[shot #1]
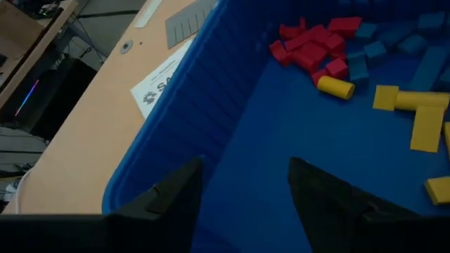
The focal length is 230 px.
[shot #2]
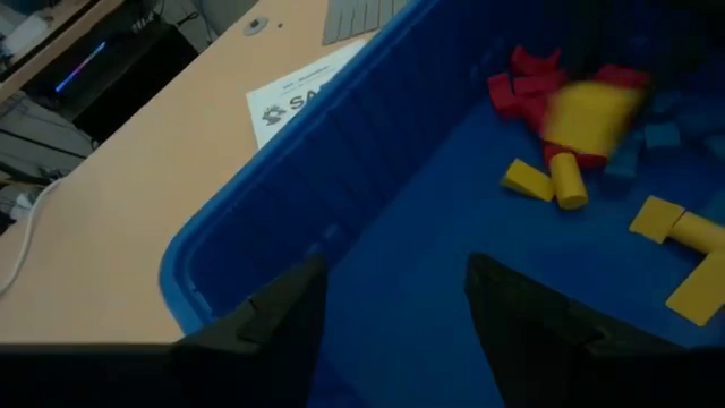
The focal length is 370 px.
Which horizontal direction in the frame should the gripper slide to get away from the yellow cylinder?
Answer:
left
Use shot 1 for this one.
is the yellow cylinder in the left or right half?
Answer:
right
